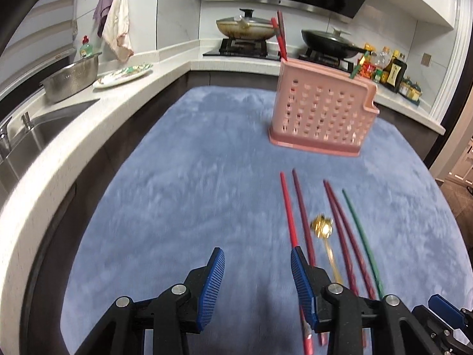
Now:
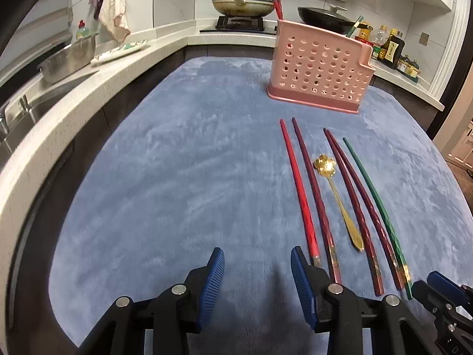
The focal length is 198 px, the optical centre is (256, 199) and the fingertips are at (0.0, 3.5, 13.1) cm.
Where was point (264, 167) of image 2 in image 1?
[262, 230]
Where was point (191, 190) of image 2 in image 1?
[193, 254]
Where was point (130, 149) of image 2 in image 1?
[132, 199]
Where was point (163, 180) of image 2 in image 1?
[166, 241]
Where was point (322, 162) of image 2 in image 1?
[319, 225]
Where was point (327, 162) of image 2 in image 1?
[324, 223]
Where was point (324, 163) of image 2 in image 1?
[321, 225]
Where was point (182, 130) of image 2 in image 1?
[183, 183]
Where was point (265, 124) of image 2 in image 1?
[265, 178]
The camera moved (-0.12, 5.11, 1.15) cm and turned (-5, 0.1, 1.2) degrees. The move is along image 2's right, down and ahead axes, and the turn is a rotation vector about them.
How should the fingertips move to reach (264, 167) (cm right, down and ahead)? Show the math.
Same point in image 1: (262, 230)
Lens distortion: small
With the camera's turn undone = (262, 230) rotated by (5, -0.1, -1.2) degrees = (262, 212)
Parallax in y = 212 - 167 = 45 px
Pixels from centre = 212 - 199 = 13 px
Depth = (focal length * move down - pixels from centre * move ahead) / parallax = (198 * 5.11 - 13 * 1.15) / 45 = (1011.78 - 14.95) / 45 = 996.83 / 45 = 22.2 cm
Right of the camera = (x - centre x) * depth / focal length = (264 - 256) * 22.2 / 198 = 0.9 cm
Down from the camera = (y - centre y) * depth / focal length = (167 - 199) * 22.2 / 198 = -3.6 cm
From the fingertips = (right, down, depth) - fingertips = (0.9, -3.6, 22.2) - (0.0, 3.5, 13.1) = (0.9, -7.1, 9.1) cm
Between the fingers? no
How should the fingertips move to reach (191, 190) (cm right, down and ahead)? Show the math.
Same point in image 1: (193, 254)
Lens distortion: too large to triangulate
Depth by eye ~ 18.9 cm
Right of the camera ~ -6.5 cm
Down from the camera ~ -0.9 cm
From the fingertips = (right, down, depth) - fingertips = (-6.5, -0.9, 18.9) - (0.0, 3.5, 13.1) = (-6.5, -4.4, 5.8) cm
Between the fingers? no
